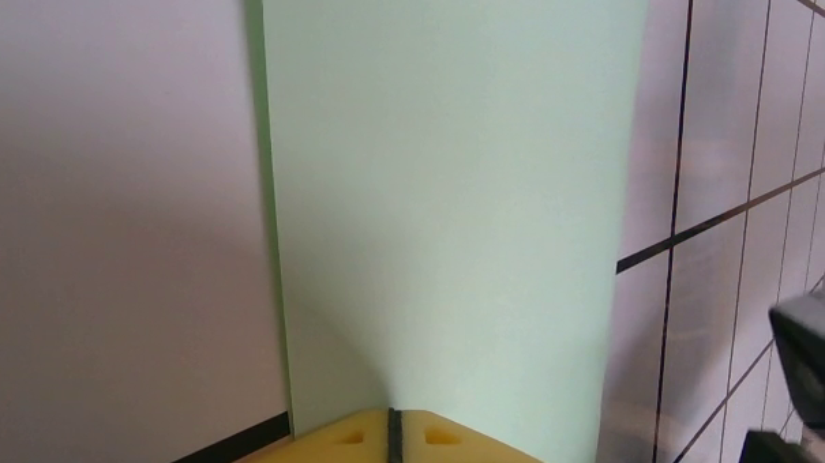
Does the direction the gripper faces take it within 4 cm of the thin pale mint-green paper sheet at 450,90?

no

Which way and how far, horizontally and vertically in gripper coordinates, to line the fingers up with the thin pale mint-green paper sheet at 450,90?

0.009 m right, 0.055 m up

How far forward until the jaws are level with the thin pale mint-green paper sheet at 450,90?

0.019 m

